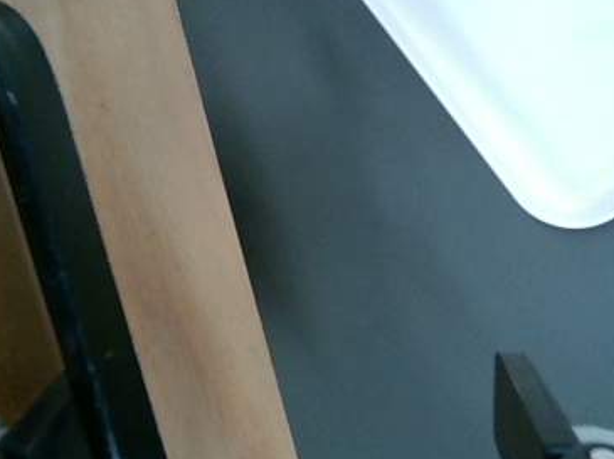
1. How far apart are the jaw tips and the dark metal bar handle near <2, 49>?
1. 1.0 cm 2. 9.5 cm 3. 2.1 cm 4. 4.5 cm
2.
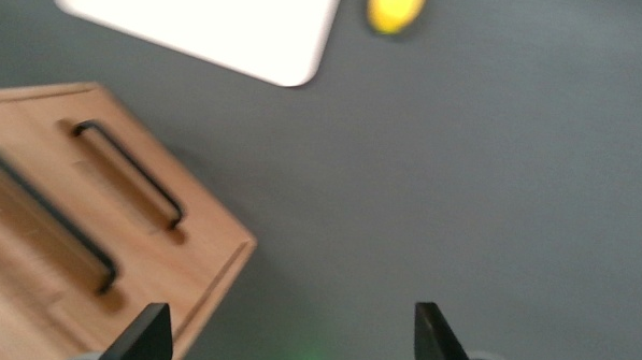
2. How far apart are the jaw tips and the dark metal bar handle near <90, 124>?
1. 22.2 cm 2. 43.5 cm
2.
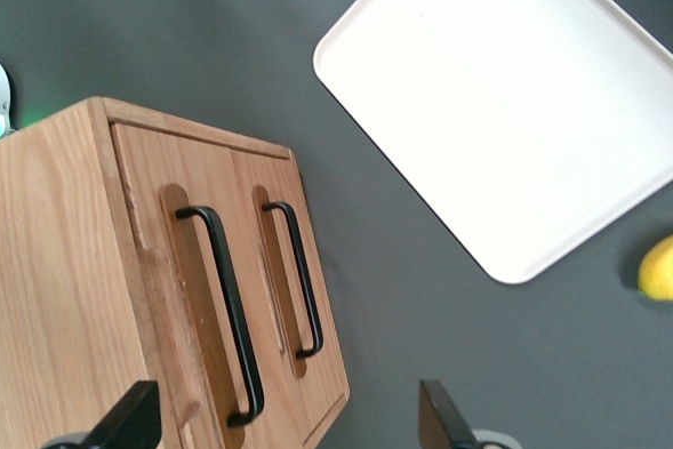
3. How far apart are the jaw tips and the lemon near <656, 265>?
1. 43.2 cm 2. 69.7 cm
1.
